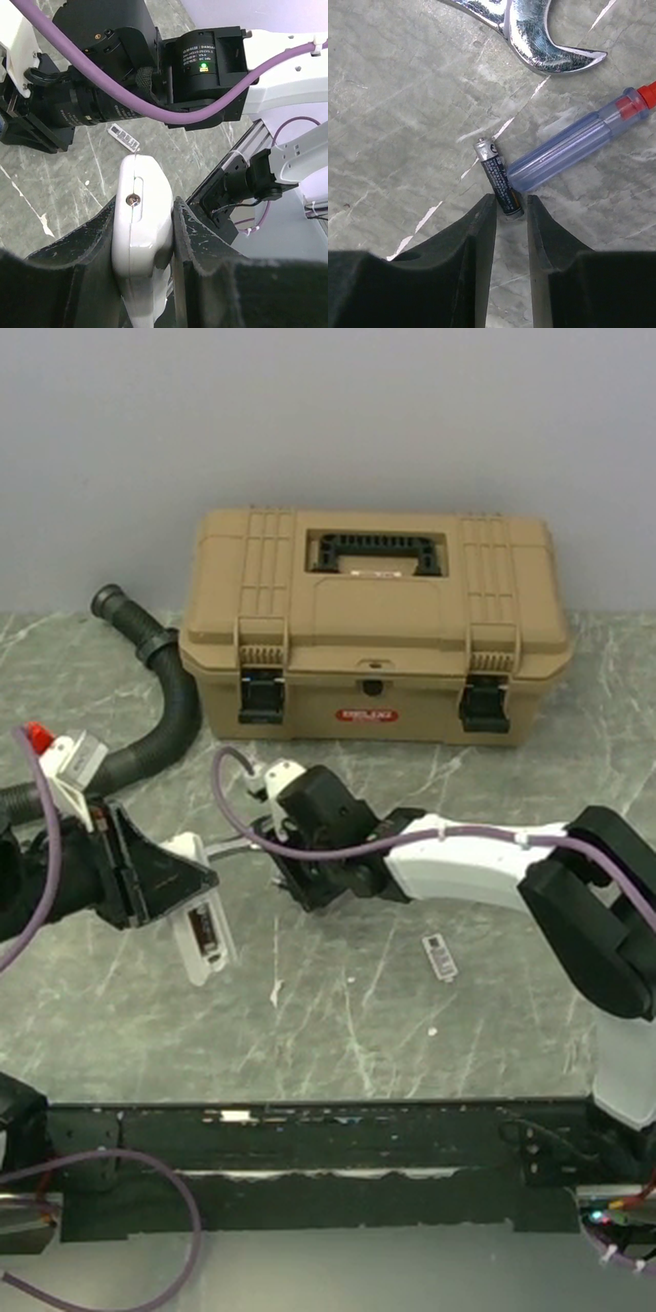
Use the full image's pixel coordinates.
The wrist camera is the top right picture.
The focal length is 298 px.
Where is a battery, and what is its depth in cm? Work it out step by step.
Position in the image: (497, 174)
Edges: (480, 137), (517, 218)
Size in pixels = sqrt((517 - 480)**2 + (218 - 137)**2) = 89 px
True size ~ 4.5 cm
Depth = focal length * true size / size in pixels = 298 * 4.5 / 89 = 15.1 cm
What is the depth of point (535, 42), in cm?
12.8
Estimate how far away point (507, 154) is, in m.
0.15
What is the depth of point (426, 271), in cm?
4.5
